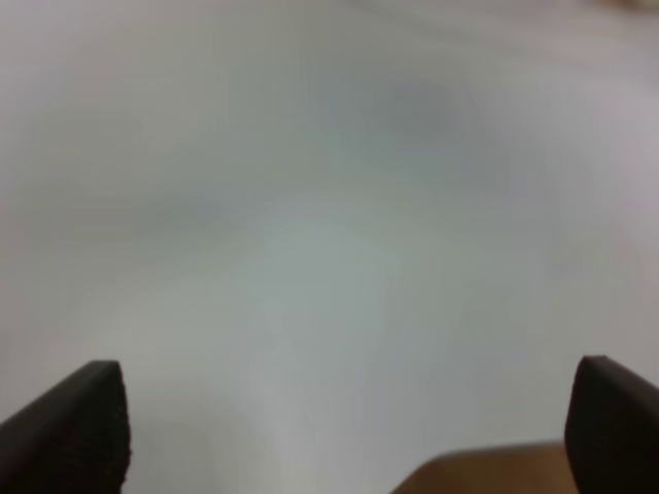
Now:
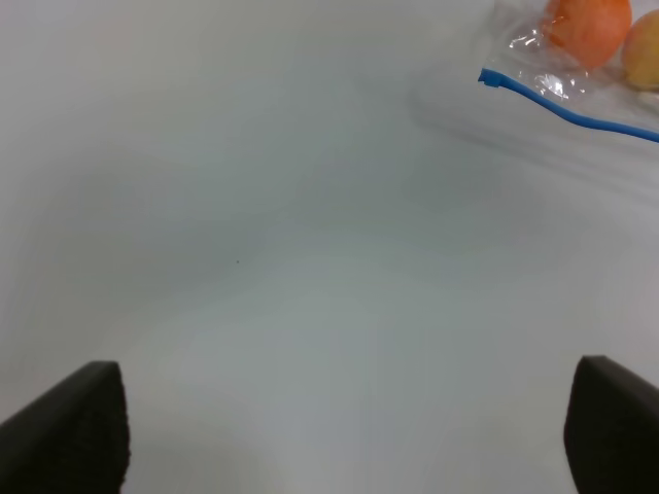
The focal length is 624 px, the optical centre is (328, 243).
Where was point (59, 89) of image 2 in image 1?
out of view
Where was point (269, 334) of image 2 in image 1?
[241, 297]
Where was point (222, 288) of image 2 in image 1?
[187, 252]
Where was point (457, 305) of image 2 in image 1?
[434, 249]
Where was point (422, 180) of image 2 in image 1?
[391, 119]
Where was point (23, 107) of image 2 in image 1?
out of view
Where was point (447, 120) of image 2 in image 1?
[413, 50]
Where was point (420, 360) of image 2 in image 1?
[399, 310]
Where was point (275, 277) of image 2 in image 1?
[242, 236]
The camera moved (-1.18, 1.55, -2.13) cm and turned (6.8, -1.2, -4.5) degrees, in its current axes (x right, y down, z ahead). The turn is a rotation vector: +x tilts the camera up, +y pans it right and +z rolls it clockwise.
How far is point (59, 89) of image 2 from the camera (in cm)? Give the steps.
Same point in image 1: out of view, so can't triangulate
Estimated depth ≈ 45.0 cm
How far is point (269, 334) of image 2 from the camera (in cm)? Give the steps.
Same point in image 1: (241, 297)
Lens distortion: small
With the camera's turn undone = (241, 297) rotated by (-6.8, 1.2, 4.5) degrees = (246, 366)
Shift in y = 366 - 334 = 32 px
Pixels from centre = 366 - 243 = 123 px
Depth = (focal length · move down - pixels from centre · move ahead) / shift = (624 · 1.55 - 123 · (-2.13)) / 32 = (967.2 - (-261.99)) / 32 = 1229.19 / 32 = 38.4 cm
